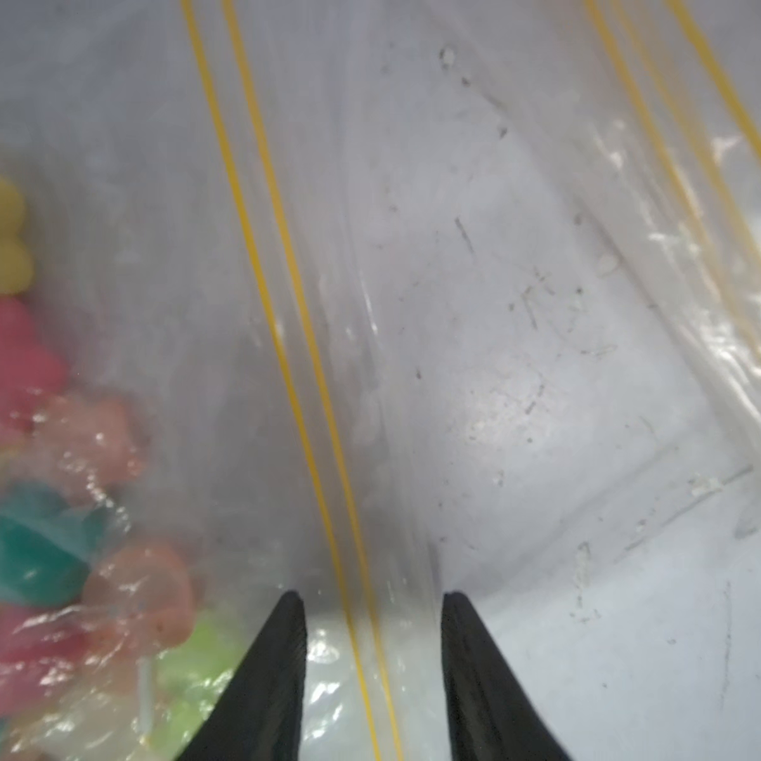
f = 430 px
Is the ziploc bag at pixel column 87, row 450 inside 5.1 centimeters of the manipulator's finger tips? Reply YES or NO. NO
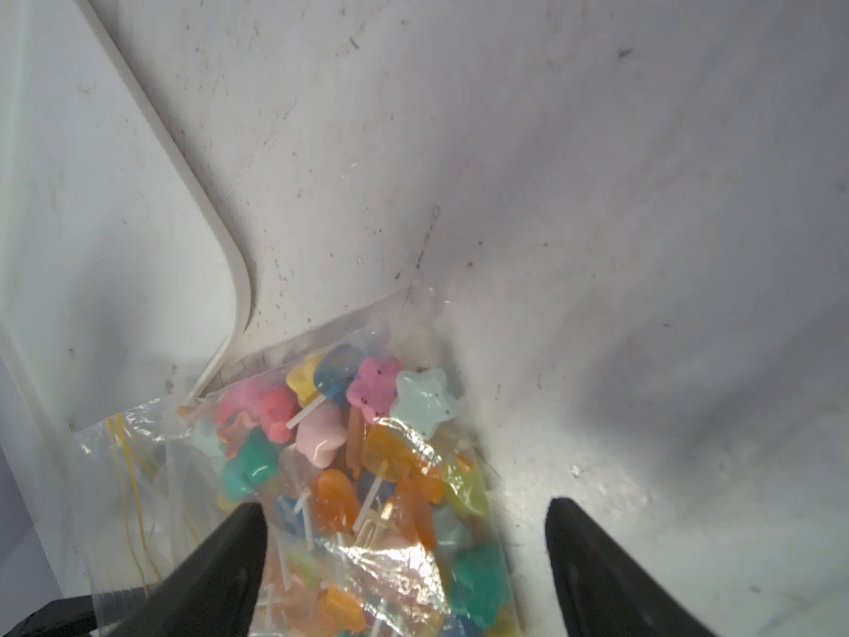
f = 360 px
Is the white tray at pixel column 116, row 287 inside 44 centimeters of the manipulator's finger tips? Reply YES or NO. YES
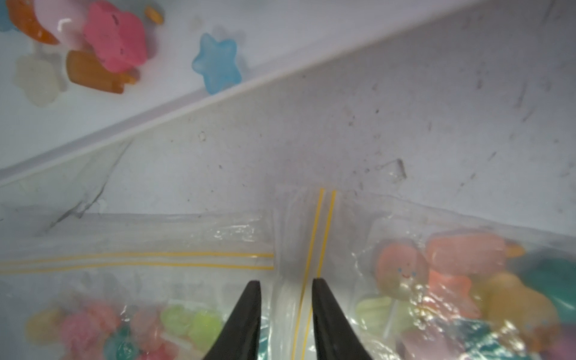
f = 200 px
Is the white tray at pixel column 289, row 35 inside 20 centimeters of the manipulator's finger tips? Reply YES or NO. YES
